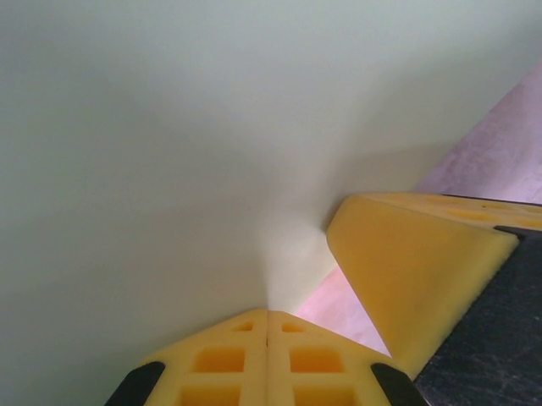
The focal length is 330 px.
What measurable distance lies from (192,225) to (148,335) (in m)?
0.028

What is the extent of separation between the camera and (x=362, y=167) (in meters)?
0.092

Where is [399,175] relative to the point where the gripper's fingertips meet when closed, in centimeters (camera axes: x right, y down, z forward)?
(4.1, -4.4, 0.9)

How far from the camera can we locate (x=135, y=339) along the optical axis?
72 millimetres

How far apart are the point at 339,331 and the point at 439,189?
64 millimetres

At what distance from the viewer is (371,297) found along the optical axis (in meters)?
0.074

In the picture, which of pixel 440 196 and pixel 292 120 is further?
pixel 440 196

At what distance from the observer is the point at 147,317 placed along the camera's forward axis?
71 millimetres

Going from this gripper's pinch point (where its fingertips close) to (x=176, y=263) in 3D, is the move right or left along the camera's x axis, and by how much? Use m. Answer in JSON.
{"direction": "left", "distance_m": 0.019}

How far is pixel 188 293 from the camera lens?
7.5cm

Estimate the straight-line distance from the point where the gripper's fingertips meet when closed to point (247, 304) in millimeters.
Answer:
11

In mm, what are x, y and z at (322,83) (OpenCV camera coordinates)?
(12, -26, 71)

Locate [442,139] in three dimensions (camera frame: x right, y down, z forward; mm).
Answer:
(58, -22, 109)

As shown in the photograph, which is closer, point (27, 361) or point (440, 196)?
point (27, 361)

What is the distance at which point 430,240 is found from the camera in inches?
2.52

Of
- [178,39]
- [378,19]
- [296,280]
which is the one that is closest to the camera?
[178,39]

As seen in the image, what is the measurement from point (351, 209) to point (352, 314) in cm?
5.5

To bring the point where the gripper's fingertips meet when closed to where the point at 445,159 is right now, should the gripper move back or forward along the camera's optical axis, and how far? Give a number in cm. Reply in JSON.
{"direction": "forward", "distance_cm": 2.1}

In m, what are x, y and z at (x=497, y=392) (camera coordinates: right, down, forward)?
(0.040, 0.032, 0.057)

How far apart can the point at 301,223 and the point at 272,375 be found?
3.8cm

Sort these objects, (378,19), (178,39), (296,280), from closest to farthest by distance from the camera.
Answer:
(178,39) → (378,19) → (296,280)

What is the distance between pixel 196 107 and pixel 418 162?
0.078m

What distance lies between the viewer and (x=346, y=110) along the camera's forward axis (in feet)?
0.260

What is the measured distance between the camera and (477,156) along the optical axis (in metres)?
0.128

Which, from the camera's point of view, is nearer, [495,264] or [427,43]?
[495,264]

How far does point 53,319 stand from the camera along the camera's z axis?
60mm

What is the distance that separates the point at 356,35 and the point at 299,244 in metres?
0.052
